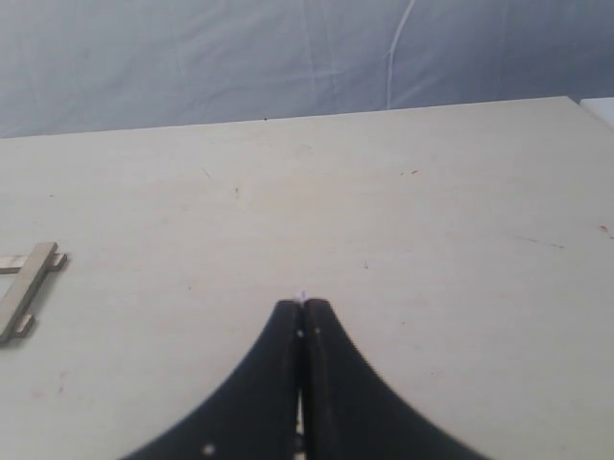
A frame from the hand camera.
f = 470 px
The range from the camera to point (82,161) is 0.596 m.
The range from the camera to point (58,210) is 0.507 m.
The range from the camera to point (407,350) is 0.330 m.
